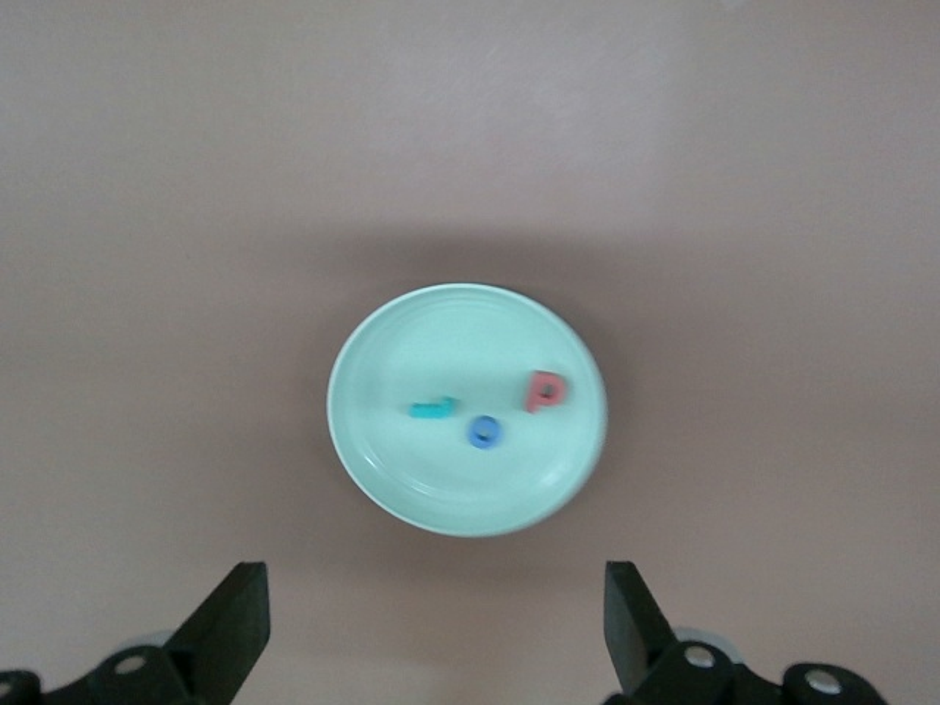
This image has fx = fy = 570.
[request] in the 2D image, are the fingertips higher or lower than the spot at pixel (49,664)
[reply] In the 2D image, the fingertips appear higher than the spot at pixel (49,664).
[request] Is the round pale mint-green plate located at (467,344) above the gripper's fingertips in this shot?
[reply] Yes.
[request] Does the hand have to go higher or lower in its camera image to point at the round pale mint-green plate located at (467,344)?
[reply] Up from the camera's view.
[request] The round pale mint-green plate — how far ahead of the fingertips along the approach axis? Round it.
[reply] Something like 26 cm.
